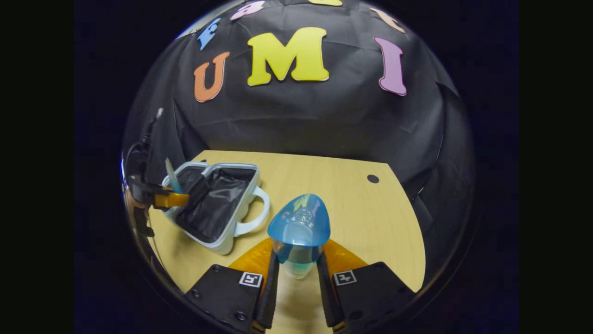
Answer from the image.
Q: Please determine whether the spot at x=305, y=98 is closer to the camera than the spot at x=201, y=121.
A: Yes.
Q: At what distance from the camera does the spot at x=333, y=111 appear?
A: About 566 millimeters.
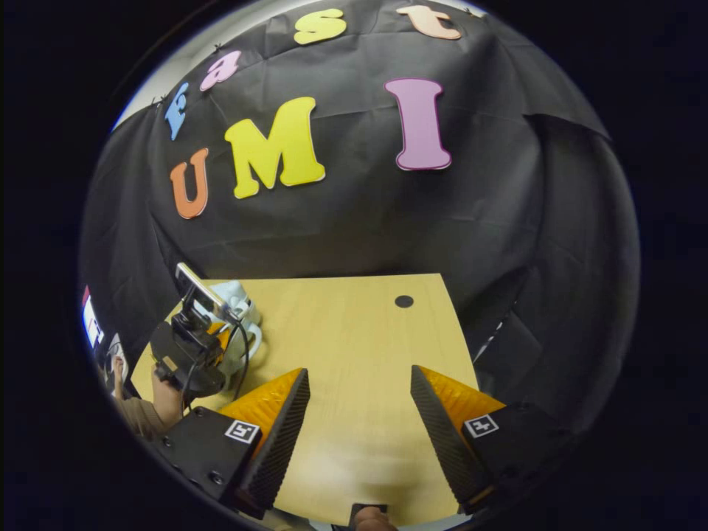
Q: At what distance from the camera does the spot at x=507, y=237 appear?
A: About 701 millimeters.
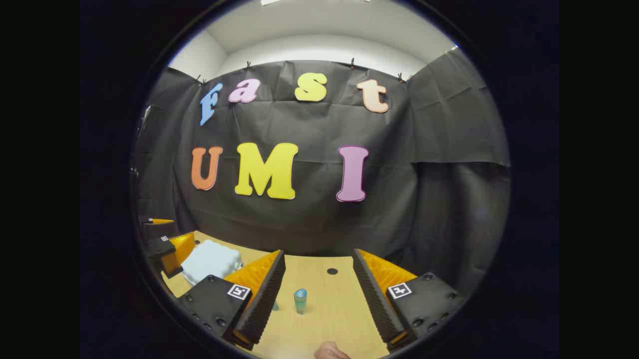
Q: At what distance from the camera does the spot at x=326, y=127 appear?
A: About 818 millimeters.
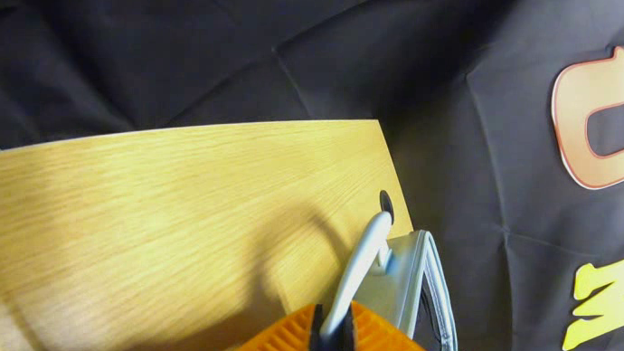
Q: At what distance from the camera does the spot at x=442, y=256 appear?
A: About 503 millimeters.
